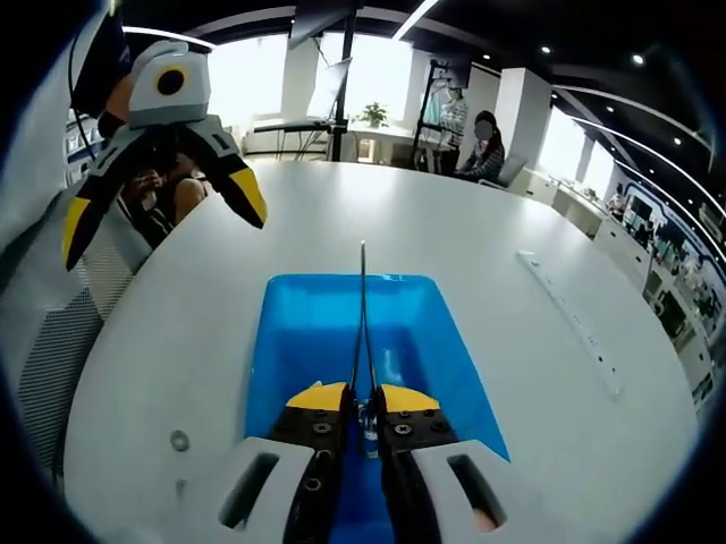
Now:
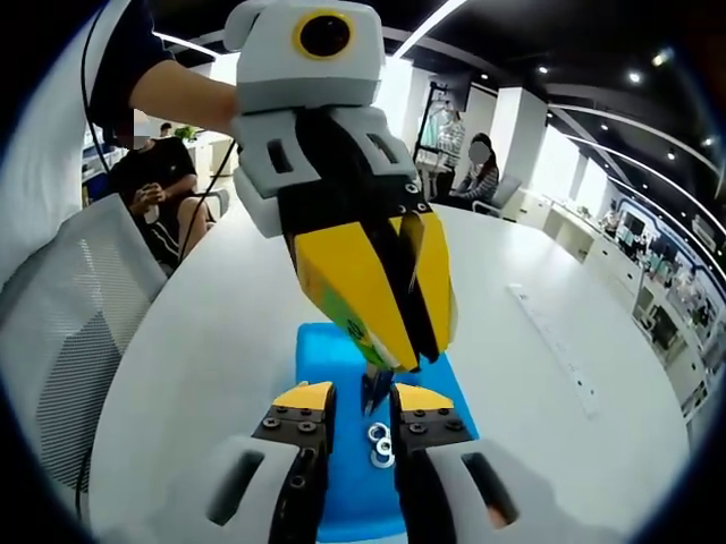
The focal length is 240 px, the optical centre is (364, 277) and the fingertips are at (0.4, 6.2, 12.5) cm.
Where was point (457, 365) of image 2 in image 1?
[464, 327]
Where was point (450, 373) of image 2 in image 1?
[456, 335]
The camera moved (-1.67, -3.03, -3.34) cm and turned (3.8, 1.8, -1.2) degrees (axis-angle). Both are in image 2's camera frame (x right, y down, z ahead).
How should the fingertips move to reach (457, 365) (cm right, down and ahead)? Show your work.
In image 1: (464, 327)
Lens distortion: too large to triangulate
Depth by eye ≈ 24.1 cm
Right of the camera ≈ 10.4 cm
Down from the camera ≈ 9.8 cm
From the fingertips = (right, down, depth) − fingertips = (10.4, 9.8, 24.1) − (0.4, 6.2, 12.5) = (10.0, 3.6, 11.6) cm
If I closed now, would that point be between the fingertips? no
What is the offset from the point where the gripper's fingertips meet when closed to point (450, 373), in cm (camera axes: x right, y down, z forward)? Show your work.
In image 1: (456, 335)
Lens distortion: too large to triangulate
Depth by eye ≈ 17.2 cm
Right of the camera ≈ 6.9 cm
Down from the camera ≈ 7.6 cm
From the fingertips = (right, down, depth) − fingertips = (6.9, 7.6, 17.2) − (0.4, 6.2, 12.5) = (6.5, 1.4, 4.7) cm
If I closed now, would that point be between the fingertips? no
